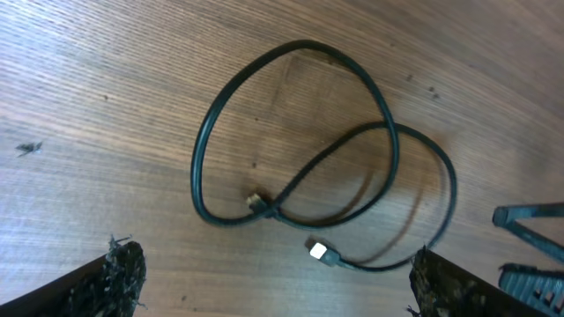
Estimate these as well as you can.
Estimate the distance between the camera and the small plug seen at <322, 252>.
253 mm.
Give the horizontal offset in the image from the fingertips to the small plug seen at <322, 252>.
Right by 36 mm.
